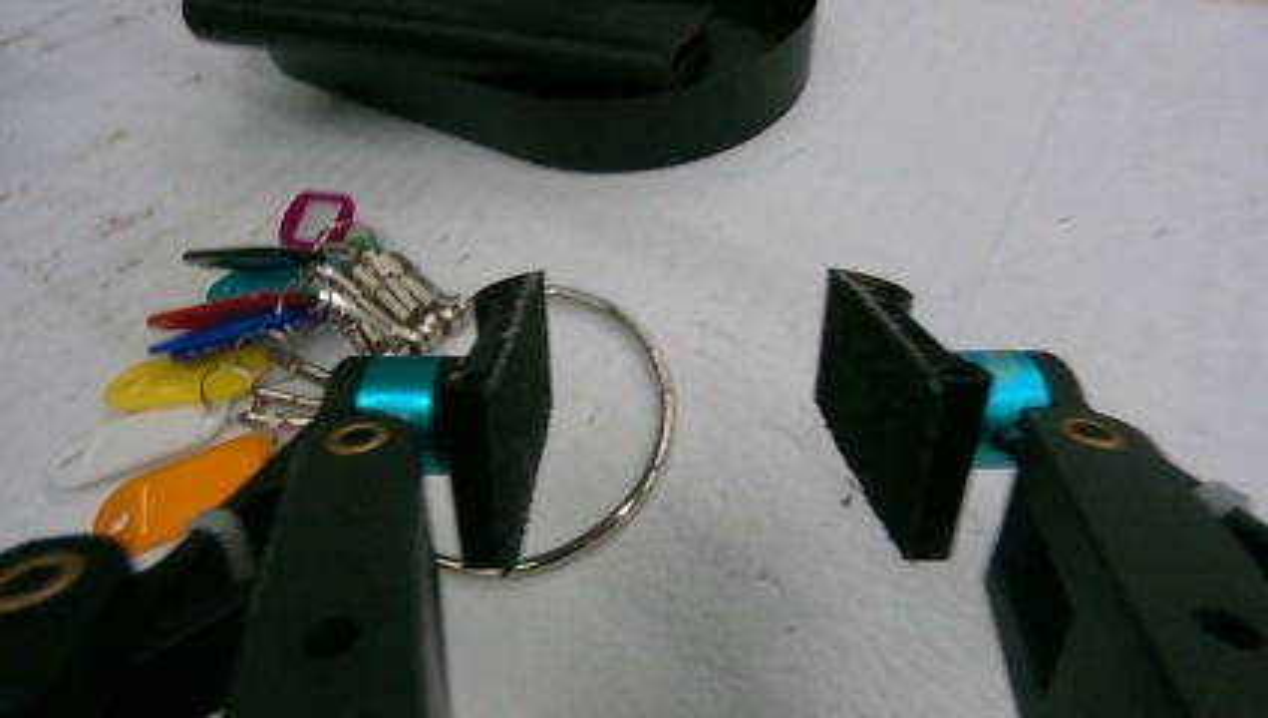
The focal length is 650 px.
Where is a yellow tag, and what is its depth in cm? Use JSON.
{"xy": [165, 381], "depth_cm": 18.5}
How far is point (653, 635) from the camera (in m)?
0.133
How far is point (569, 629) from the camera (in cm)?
13.6
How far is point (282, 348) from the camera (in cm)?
18.9
